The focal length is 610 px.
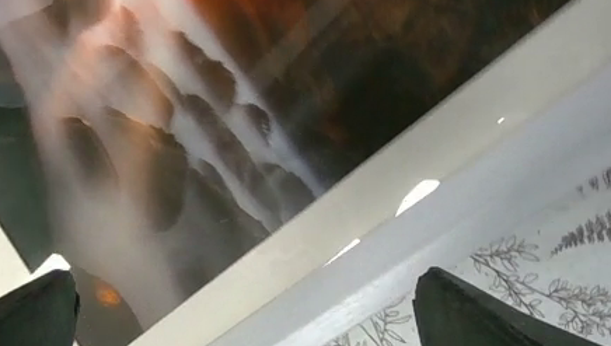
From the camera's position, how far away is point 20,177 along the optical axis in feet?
0.970

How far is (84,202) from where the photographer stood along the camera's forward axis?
285mm

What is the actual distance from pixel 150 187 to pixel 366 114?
0.104 m

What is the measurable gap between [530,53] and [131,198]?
175mm

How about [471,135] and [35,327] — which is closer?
[35,327]

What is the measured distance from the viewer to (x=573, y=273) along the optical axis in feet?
0.687

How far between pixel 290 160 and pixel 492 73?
0.263ft

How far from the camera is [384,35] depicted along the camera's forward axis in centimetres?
22.4

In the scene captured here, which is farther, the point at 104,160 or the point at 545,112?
the point at 104,160

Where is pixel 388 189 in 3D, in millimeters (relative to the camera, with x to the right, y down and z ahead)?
(30, 7, 230)

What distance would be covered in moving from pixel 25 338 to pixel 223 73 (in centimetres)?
15.8

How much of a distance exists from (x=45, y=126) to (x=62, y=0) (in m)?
0.060

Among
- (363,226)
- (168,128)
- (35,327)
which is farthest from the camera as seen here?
(168,128)

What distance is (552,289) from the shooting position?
0.697 ft

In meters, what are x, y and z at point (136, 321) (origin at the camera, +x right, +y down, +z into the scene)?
(-0.081, 0.071, 0.279)

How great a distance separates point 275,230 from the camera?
0.249 m

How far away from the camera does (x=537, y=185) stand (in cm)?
20.9

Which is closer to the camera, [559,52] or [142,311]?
[559,52]

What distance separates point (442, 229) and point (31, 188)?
0.664 ft

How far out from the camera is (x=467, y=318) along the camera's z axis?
0.385ft

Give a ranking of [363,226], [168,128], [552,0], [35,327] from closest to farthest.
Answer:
[35,327] < [552,0] < [363,226] < [168,128]

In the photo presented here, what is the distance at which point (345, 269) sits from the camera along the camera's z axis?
0.230 metres

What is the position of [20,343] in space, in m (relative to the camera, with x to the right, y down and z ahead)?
(-0.054, 0.032, 0.108)
